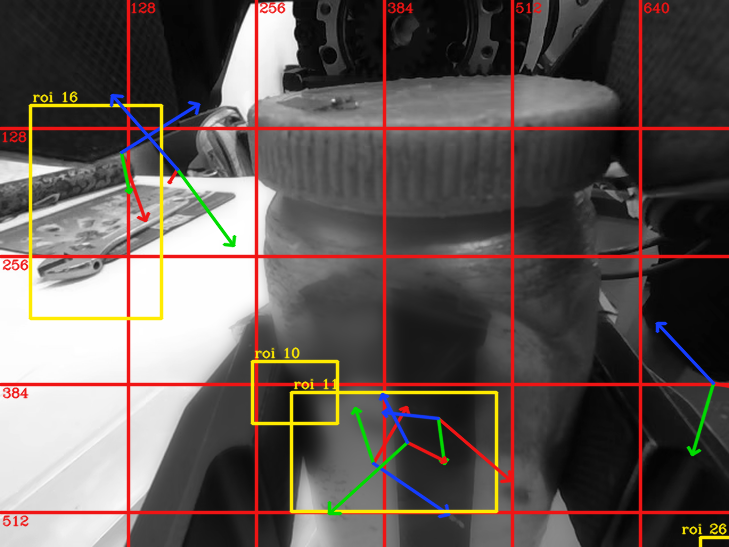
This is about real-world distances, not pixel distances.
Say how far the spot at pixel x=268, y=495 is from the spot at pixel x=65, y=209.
32.0 inches
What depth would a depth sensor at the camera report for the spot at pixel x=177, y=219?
25.6 inches
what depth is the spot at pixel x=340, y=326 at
2.4 inches
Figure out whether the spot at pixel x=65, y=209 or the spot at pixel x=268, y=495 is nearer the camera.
the spot at pixel x=268, y=495
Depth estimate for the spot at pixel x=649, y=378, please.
2.5 inches
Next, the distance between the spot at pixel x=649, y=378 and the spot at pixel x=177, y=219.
26.3 inches
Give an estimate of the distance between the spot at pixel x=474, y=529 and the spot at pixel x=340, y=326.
1.7 inches
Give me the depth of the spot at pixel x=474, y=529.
2.9 inches
